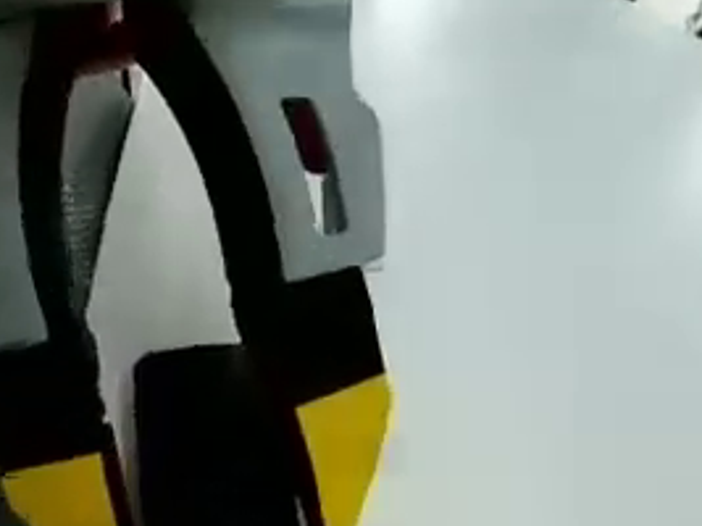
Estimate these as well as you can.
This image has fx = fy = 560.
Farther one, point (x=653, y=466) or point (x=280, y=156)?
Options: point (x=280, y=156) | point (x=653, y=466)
point (x=653, y=466)
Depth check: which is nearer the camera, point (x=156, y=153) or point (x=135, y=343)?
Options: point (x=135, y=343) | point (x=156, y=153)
point (x=135, y=343)
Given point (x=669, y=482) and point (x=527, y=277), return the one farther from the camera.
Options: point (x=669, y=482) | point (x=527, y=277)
point (x=527, y=277)
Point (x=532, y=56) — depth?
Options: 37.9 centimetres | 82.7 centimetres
37.9 centimetres
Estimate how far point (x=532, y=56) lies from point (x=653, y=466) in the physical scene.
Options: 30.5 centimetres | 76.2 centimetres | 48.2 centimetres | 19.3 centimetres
30.5 centimetres
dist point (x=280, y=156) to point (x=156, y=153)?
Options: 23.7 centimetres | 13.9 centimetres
13.9 centimetres
